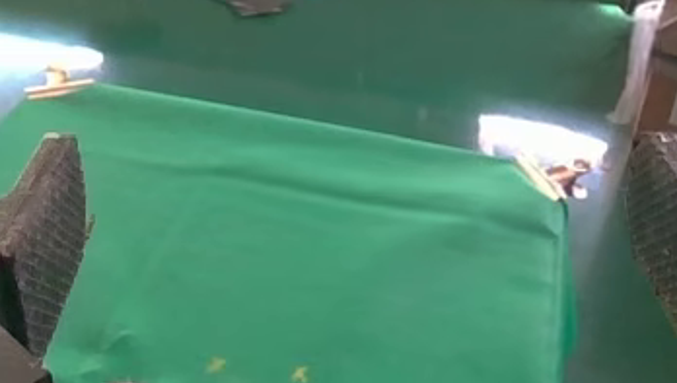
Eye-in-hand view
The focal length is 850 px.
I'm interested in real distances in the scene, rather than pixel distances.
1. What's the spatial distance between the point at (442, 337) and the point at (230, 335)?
About 16.5 cm
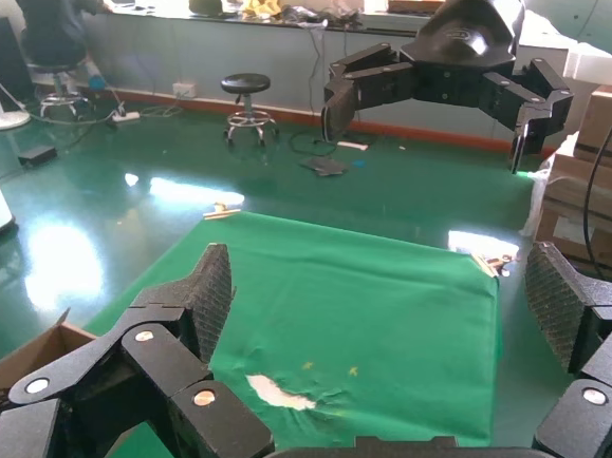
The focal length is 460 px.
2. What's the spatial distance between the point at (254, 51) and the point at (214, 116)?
About 61.2 cm
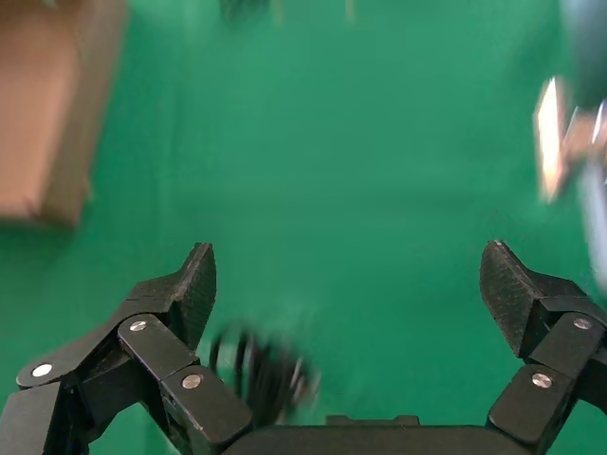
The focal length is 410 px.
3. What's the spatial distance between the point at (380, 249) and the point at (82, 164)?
About 27.2 cm
